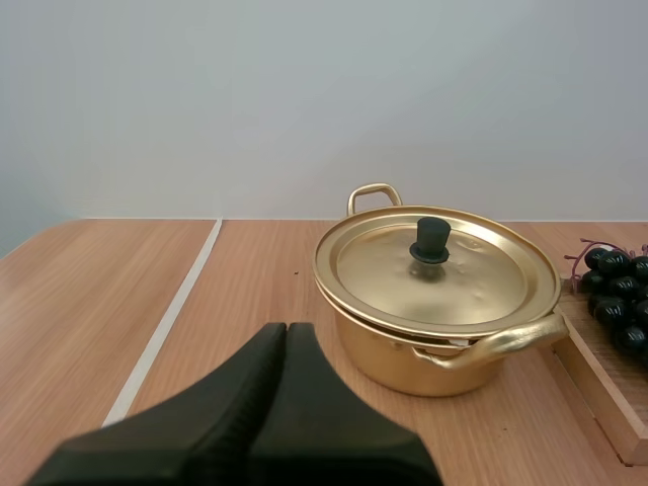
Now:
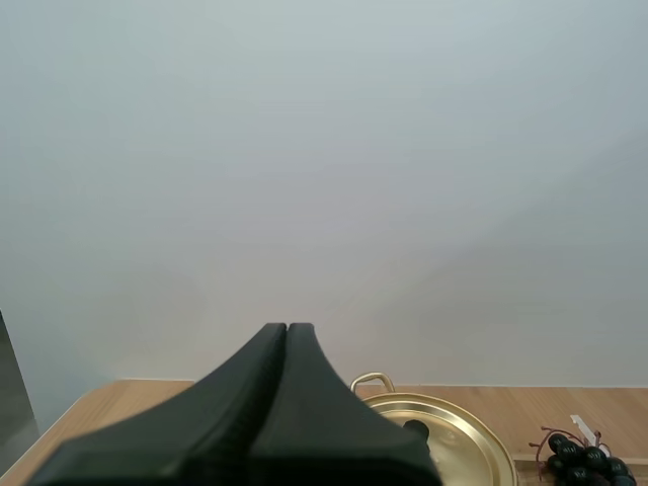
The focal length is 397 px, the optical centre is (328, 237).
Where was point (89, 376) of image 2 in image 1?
[46, 215]
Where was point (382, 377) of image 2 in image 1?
[386, 189]
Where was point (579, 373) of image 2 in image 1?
[613, 205]
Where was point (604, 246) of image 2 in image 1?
out of view
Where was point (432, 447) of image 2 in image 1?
[451, 250]
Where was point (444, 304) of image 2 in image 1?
[465, 116]
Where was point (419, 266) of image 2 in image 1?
[437, 63]
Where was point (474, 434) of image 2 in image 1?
[502, 243]
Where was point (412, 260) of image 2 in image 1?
[429, 54]
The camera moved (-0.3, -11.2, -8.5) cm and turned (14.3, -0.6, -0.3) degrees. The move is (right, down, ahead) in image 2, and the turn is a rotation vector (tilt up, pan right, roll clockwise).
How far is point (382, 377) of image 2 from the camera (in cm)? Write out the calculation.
In image 1: (386, 189)
Lens distortion: small
With the camera's turn undone = (386, 189) rotated by (-14.3, 0.6, 0.3) degrees = (390, 289)
Shift in y = 289 - 377 = -88 px
Pixels from centre = 289 - 237 = 52 px
Depth = (focal length * move down - pixels from centre * move ahead) / shift = (397 * (-11.2) - 52 * (-8.5)) / (-88) = (-4446.4 - (-442)) / (-88) = -4004.4 / (-88) = 45.5 cm
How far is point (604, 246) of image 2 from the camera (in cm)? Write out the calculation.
In image 1: out of view, so can't triangulate
Estimated depth ≈ 50.3 cm
